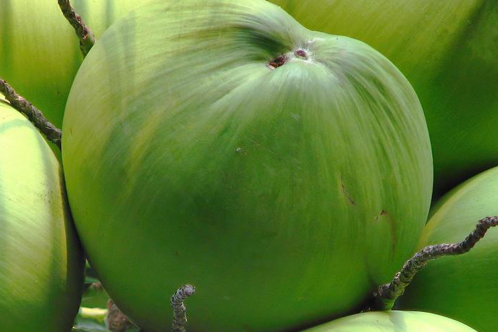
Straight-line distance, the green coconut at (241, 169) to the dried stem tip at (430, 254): one hundred five millimetres.
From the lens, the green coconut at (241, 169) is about six hundred thirty-one millimetres away.
